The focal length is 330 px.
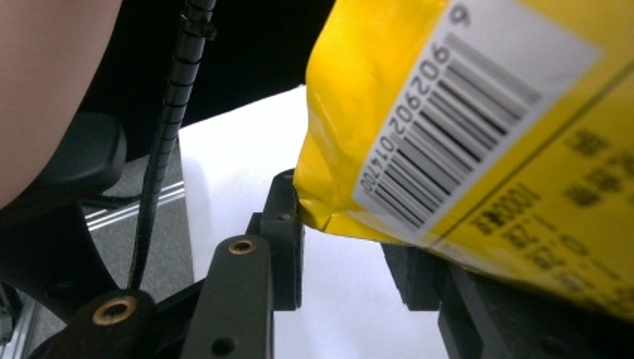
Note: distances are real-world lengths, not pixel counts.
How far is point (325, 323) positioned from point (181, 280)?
893mm

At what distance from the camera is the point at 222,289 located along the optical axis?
0.062m

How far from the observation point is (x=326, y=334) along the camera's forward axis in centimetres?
20.5

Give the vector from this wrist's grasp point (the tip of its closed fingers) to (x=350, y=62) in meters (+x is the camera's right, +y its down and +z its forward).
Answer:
(-0.001, -0.034, -0.035)

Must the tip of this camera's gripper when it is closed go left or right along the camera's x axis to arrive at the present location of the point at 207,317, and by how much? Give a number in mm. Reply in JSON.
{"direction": "left", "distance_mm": 28}

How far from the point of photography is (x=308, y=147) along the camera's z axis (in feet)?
0.288

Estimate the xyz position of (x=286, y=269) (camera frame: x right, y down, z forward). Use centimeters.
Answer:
(-0.8, 2.3, 8.3)

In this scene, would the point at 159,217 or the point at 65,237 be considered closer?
the point at 65,237

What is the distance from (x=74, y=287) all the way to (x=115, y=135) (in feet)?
0.551

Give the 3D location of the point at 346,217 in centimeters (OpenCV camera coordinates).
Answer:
(0.8, 1.0, 8.5)

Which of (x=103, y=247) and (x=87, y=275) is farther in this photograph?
(x=103, y=247)

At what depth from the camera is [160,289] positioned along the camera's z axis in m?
0.967

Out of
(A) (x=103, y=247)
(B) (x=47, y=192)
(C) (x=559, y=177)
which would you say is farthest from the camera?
(A) (x=103, y=247)

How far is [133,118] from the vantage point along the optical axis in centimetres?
101.9

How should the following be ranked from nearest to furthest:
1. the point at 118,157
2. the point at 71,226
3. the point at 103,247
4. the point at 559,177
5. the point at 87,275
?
the point at 559,177, the point at 118,157, the point at 71,226, the point at 87,275, the point at 103,247

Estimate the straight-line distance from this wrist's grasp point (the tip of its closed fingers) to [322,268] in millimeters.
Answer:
134

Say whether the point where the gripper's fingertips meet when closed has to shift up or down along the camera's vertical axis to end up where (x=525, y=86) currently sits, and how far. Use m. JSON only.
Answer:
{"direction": "up", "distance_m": 0.021}

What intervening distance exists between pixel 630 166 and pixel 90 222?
139.5 centimetres

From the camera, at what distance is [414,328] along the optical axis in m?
0.198

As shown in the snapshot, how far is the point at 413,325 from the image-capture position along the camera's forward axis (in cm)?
19.9

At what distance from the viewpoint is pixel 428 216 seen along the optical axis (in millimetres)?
69

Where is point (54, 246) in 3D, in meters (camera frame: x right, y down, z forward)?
(-0.218, 0.056, 0.269)

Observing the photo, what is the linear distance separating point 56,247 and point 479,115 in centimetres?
33.7

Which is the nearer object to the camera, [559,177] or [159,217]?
[559,177]

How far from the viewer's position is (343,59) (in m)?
0.079

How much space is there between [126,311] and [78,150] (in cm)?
21.8
